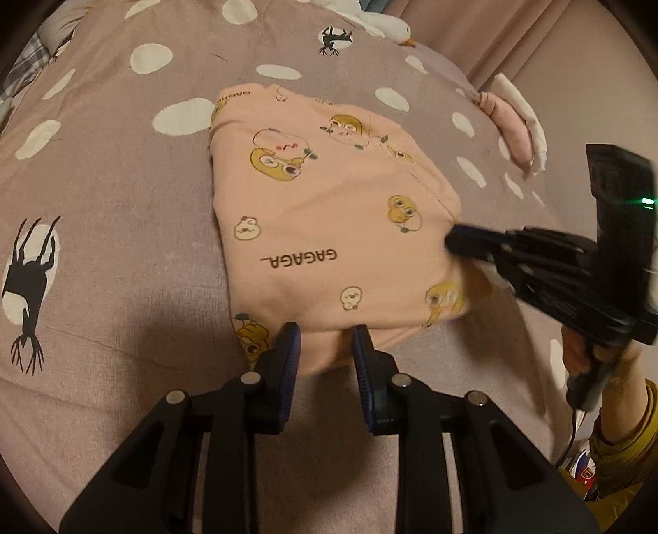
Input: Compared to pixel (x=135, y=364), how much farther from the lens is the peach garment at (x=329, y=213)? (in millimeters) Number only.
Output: 54
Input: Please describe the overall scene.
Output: A bed is covered with a dusty pink sheet that has pale spots and dark animal figures on it. A peach cloth with cartoon prints lies in the middle, with black gripper jaws reaching in from the bottom. On the right, a hand in a mustard-yellow sleeve holds another black gripper device.
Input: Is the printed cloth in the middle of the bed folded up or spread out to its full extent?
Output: It looks folded up into a compact bundle.
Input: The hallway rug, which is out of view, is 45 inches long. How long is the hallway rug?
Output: 45 inches
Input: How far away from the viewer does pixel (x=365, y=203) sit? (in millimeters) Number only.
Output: 151
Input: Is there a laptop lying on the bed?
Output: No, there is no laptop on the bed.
